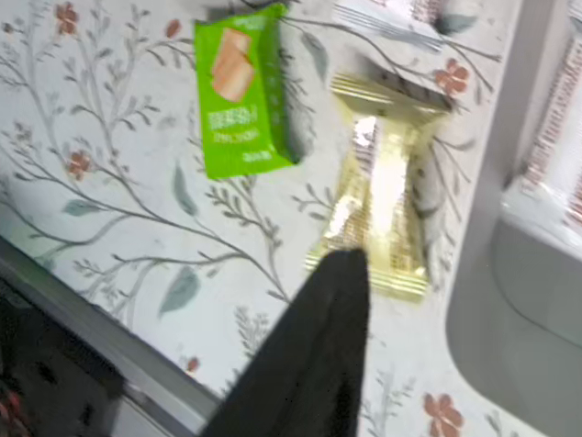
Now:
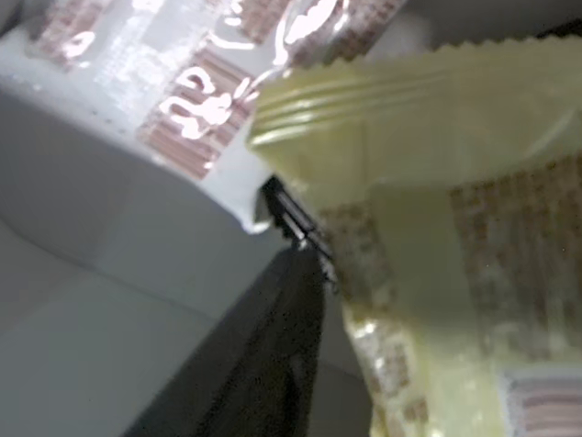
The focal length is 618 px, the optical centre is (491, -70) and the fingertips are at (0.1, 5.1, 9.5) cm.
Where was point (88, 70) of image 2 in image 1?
[545, 185]
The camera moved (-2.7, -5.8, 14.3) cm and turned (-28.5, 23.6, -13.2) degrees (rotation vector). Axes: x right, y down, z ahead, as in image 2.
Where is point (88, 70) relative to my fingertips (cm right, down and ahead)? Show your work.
In image 1: (545, 185)
Lens distortion: small, but non-square pixels can throw off triangulation
Depth by eye: about 9.0 cm
Right of the camera = (x - centre x) * depth / focal length = (88 - 491) * 9.0 / 618 = -5.9 cm
Down from the camera = (y - centre y) * depth / focal length = (70 - (-70)) * 9.0 / 618 = 2.0 cm
Offset = (right, down, depth) - fingertips = (-5.9, 2.0, 9.0) - (0.1, 5.1, 9.5) = (-6.0, -3.1, -0.5) cm
Between the fingers? no
